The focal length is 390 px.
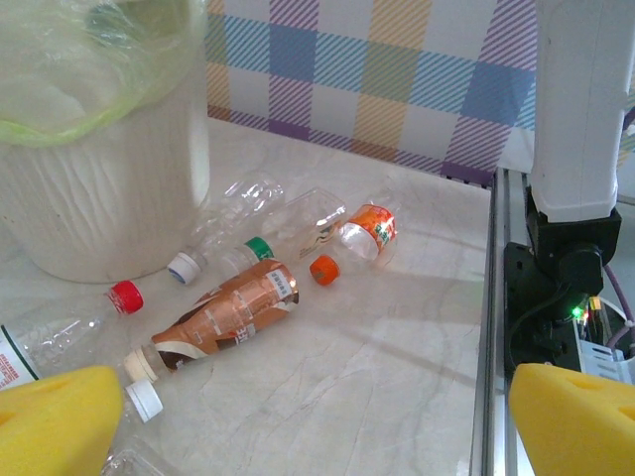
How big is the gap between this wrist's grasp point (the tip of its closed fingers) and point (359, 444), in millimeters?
268

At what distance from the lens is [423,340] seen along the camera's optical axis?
1.316ft

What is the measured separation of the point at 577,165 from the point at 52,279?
20.65 inches

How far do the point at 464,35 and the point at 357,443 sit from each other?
0.576 m

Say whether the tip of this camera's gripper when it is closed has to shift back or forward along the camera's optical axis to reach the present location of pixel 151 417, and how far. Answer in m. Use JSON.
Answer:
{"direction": "forward", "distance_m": 0.203}

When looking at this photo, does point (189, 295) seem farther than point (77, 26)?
Yes

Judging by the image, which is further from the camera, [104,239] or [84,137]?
[104,239]

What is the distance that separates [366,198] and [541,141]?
278mm

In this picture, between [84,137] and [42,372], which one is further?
[42,372]

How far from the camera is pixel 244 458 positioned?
30.7 cm

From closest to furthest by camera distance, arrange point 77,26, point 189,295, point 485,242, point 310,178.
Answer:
point 77,26 → point 189,295 → point 485,242 → point 310,178

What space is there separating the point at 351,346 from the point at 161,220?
0.232 metres

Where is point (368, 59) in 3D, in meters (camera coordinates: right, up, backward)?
(0.095, 0.301, -0.650)

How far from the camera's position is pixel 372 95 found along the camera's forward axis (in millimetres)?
683

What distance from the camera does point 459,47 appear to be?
591 millimetres

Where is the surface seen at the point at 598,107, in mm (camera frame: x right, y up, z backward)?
(213, 98, -286)

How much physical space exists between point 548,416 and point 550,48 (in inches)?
11.45

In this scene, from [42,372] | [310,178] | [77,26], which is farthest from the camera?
[310,178]

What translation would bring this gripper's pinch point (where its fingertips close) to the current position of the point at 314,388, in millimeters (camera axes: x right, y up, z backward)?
(1, -101, -261)

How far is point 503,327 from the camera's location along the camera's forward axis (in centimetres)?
42.0

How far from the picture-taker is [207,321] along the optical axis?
0.341 m

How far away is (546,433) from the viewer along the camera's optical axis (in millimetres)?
81

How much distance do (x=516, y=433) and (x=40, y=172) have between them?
17.94 inches

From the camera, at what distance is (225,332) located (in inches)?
13.55

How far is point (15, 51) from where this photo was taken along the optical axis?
241 millimetres

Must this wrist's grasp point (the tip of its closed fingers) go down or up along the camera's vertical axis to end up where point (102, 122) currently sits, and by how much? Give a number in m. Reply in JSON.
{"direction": "up", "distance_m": 0.124}

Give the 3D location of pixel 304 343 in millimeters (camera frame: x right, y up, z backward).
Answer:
(-8, -104, -388)
